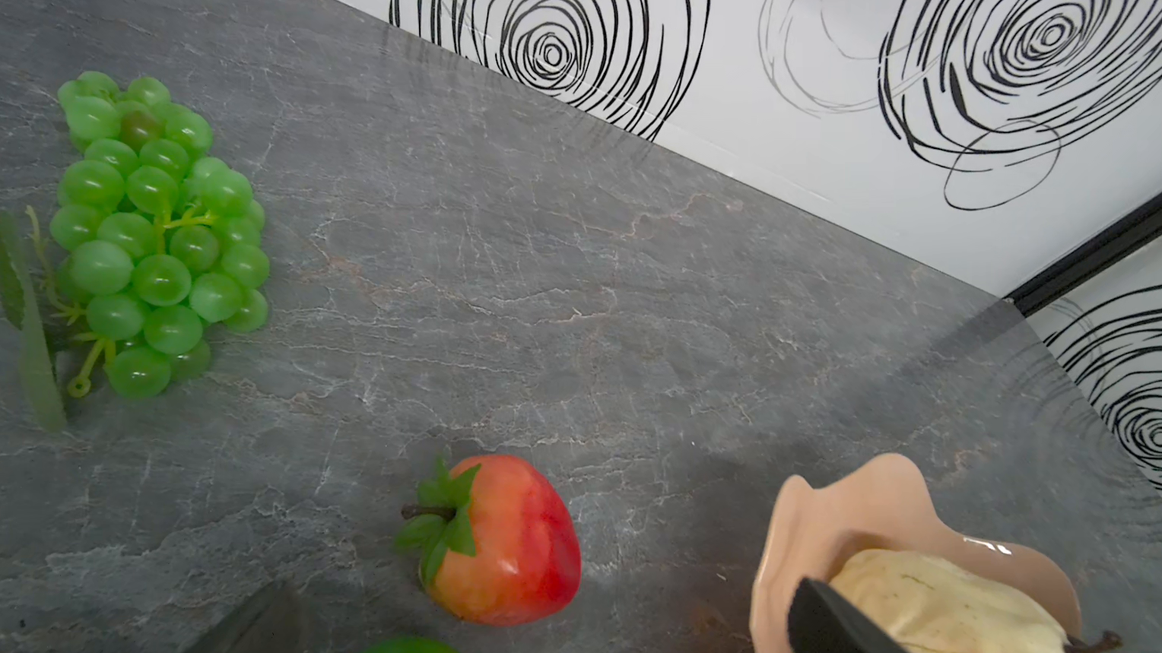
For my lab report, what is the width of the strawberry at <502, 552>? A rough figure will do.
Looks like 6 cm.
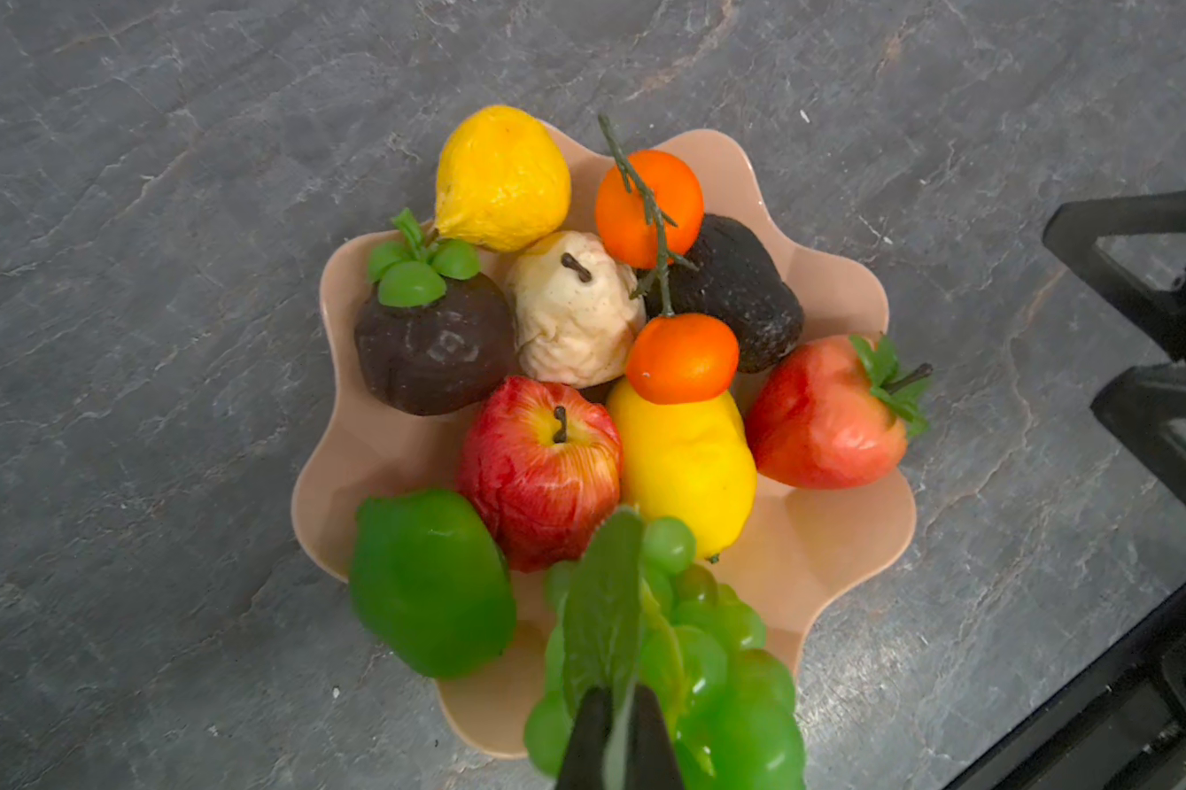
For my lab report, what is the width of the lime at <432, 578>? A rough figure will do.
Looks like 5 cm.
